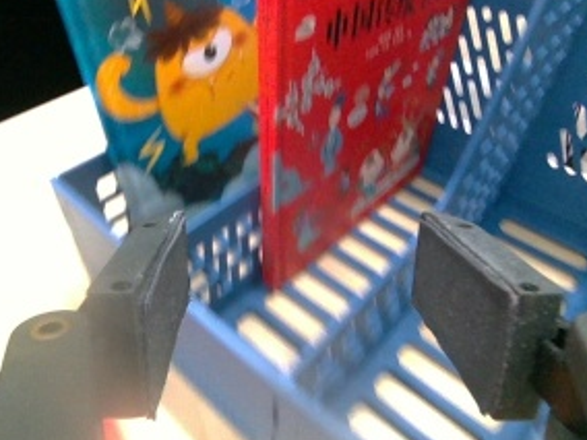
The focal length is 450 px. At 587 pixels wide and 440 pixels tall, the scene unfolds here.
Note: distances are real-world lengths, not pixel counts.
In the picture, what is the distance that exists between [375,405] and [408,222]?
14.7 cm

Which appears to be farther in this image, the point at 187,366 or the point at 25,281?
the point at 25,281

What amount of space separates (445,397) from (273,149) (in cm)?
16.1

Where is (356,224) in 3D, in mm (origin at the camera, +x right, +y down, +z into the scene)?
(45, 3, 333)

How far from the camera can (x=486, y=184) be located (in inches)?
11.02

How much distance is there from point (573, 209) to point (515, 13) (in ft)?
0.452

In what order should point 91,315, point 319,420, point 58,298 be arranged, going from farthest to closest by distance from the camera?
point 58,298
point 319,420
point 91,315

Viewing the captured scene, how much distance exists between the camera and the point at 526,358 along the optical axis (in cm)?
7.5

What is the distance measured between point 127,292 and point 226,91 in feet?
0.755

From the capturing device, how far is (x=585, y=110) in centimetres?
28.2

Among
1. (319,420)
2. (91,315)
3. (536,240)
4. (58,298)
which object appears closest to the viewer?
(91,315)

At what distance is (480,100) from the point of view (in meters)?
0.326

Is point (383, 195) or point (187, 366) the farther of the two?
point (383, 195)

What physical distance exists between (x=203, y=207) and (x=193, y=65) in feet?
0.322

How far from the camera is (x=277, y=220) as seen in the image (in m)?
0.247

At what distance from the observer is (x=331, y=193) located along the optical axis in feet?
0.921

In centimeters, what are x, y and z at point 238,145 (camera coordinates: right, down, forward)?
(-3.8, -5.1, 30.3)

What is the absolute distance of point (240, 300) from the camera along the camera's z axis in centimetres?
28.2

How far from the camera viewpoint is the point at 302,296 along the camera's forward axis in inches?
11.33

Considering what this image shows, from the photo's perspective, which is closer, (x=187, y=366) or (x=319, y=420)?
(x=319, y=420)

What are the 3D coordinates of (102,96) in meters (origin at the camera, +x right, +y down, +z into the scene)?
(-0.101, -0.065, 0.229)

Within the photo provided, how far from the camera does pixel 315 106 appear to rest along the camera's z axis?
0.731 feet
